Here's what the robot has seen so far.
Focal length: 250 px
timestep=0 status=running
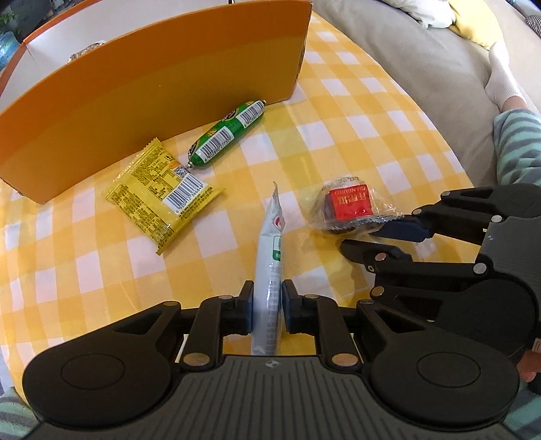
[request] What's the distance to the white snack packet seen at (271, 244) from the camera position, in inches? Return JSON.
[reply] {"estimate_in": 4.9}
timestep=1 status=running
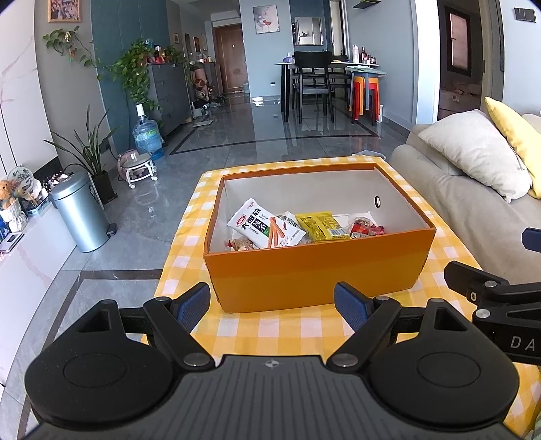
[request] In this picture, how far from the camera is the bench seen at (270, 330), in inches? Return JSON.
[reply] {"estimate_in": 12.2}
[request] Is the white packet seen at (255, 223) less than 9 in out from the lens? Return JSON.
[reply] {"estimate": false}
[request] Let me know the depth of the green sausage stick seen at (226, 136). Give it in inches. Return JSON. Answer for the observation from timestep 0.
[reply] {"estimate_in": 7.5}
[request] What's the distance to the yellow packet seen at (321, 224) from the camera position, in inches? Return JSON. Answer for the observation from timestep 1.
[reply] {"estimate_in": 15.2}
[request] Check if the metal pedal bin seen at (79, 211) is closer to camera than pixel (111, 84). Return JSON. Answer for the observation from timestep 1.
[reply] {"estimate": true}
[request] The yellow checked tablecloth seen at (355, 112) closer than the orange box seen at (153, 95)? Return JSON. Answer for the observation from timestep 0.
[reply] {"estimate": false}
